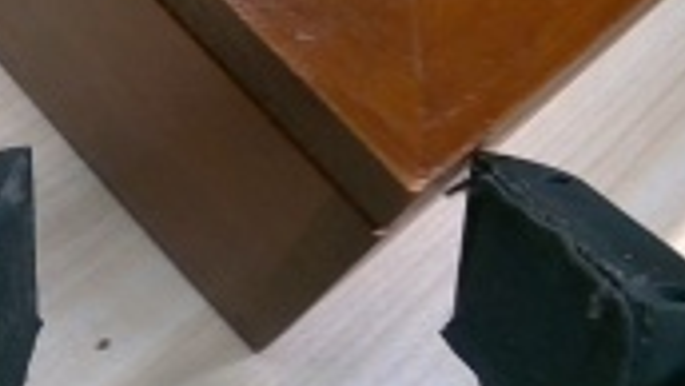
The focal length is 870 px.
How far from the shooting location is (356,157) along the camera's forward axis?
0.096m

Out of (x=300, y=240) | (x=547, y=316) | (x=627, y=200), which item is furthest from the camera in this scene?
(x=627, y=200)

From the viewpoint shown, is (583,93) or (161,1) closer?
(161,1)

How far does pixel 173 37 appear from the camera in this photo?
104mm

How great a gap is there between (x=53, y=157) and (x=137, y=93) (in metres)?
0.034

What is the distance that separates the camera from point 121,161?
134mm

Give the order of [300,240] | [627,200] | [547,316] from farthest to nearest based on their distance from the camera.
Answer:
[627,200] → [300,240] → [547,316]

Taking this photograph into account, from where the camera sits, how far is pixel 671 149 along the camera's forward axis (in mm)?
194

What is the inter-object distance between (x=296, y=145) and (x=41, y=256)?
0.187 feet

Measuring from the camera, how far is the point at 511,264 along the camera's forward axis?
0.093 metres

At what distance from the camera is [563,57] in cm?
10.9

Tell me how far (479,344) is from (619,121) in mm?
107

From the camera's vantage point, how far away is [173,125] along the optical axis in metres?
0.117

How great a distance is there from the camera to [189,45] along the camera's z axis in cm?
10.3

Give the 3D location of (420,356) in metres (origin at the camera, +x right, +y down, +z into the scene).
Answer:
(0.012, 0.028, 0.152)

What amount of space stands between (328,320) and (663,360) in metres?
0.077

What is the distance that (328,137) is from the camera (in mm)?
97

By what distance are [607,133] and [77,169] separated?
4.29 inches

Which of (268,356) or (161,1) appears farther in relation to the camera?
(268,356)

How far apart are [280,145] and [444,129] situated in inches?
0.74

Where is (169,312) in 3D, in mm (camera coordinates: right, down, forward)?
(-28, 20, 139)

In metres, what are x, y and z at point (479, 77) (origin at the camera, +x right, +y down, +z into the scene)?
(0.015, -0.013, 0.103)

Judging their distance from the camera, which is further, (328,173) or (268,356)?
(268,356)
